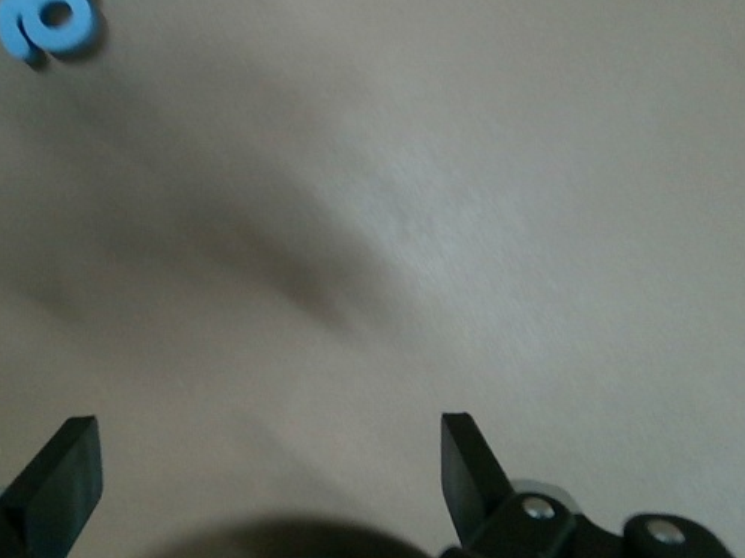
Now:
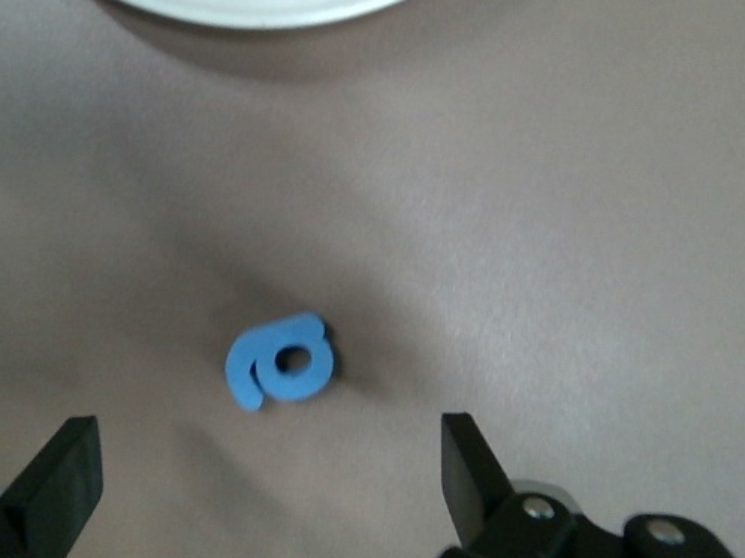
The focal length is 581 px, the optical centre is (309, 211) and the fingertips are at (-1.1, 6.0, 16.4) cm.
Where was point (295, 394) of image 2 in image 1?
[58, 44]
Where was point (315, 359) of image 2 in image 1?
[75, 14]
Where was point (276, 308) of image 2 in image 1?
out of view
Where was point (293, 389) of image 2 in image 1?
[57, 40]
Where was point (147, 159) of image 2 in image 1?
out of view
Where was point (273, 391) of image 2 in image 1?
[38, 41]
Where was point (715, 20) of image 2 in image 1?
out of view
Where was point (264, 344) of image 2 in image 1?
out of view
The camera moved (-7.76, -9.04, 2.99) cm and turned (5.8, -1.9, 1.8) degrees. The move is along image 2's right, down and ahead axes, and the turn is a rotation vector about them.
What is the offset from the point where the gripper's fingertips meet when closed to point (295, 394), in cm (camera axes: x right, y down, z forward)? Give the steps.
Same point in image 1: (58, 44)
Lens distortion: small
Without the rotation = (58, 44) rotated by (-5.8, 1.9, -1.8) degrees = (82, 115)
Parallax in y = 115 - 394 = -279 px
Pixels from centre = 115 - 211 = -96 px
Depth = (focal length × move down - pixels from centre × move ahead) / parallax = (581 × (-9.04) - (-96) × 2.99) / (-279) = (-5252.24 - (-287.04)) / (-279) = -4965.2 / (-279) = 17.8 cm
Right of the camera = (x - centre x) × depth / focal length = (295 - 309) × 17.8 / 581 = -0.4 cm
Down from the camera = (y - centre y) × depth / focal length = (394 - 211) × 17.8 / 581 = 5.6 cm
Offset = (right, down, depth) - fingertips = (-0.4, 5.6, 17.8) - (-1.1, 6.0, 16.4) = (0.7, -0.4, 1.4) cm
Would the fingertips close on that exact spot? maybe
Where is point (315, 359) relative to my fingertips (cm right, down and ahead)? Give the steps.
Same point in image 1: (75, 14)
Lens distortion: small
Without the rotation = (75, 14) rotated by (-5.8, 1.9, -1.8) degrees = (98, 86)
Parallax in y = 86 - 359 = -273 px
Pixels from centre = 86 - 211 = -125 px
Depth = (focal length × move down - pixels from centre × move ahead) / parallax = (581 × (-9.04) - (-125) × 2.99) / (-273) = (-5252.24 - (-373.75)) / (-273) = -4878.49 / (-273) = 17.9 cm
Right of the camera = (x - centre x) × depth / focal length = (315 - 309) × 17.9 / 581 = 0.2 cm
Down from the camera = (y - centre y) × depth / focal length = (359 - 211) × 17.9 / 581 = 4.6 cm
Offset = (right, down, depth) - fingertips = (0.2, 4.6, 17.9) - (-1.1, 6.0, 16.4) = (1.3, -1.4, 1.5) cm
Would the fingertips close on that exact spot? no
